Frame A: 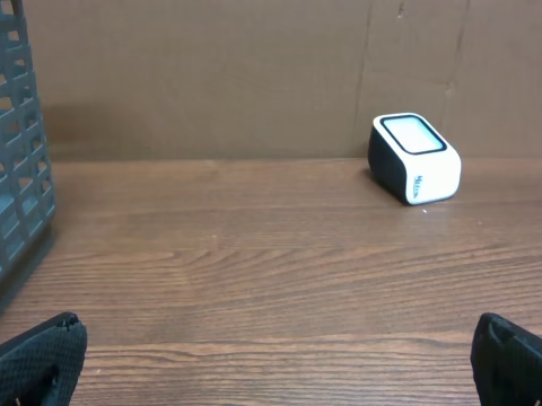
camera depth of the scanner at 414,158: 0.472 m.
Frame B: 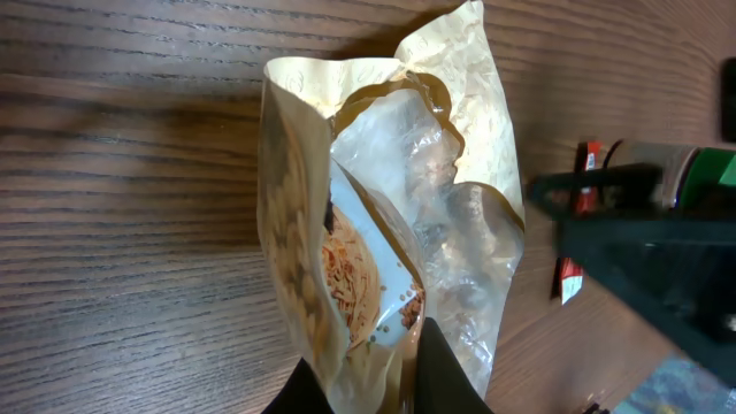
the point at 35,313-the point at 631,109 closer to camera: The point at 35,313.
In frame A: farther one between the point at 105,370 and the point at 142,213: The point at 142,213.
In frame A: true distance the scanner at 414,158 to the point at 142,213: 0.357 m.
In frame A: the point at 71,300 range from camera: 0.335 m.
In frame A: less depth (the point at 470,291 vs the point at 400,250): The point at 470,291.
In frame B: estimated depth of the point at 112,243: 0.126 m.
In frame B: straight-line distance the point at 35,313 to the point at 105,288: 0.019 m.
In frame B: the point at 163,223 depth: 0.134 m.
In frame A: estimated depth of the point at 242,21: 0.534 m.
